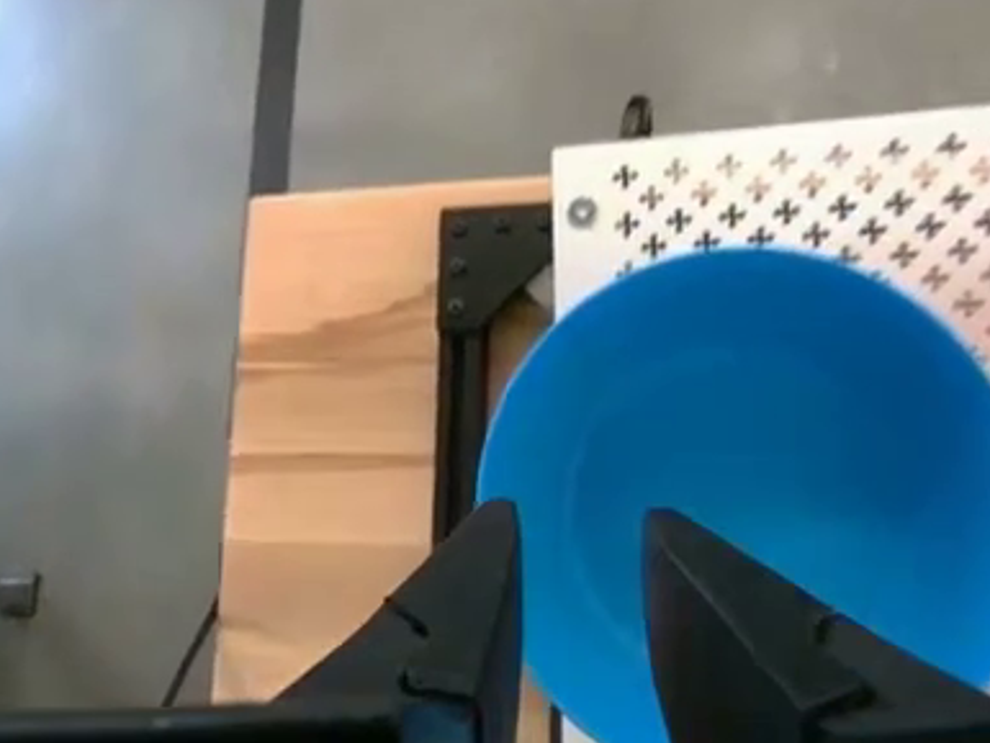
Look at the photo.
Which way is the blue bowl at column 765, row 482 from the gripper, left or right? Right
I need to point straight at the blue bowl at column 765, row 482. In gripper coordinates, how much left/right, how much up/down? Right 2.3 inches, down 1.8 inches
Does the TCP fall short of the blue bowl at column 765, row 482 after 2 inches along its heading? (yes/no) Yes
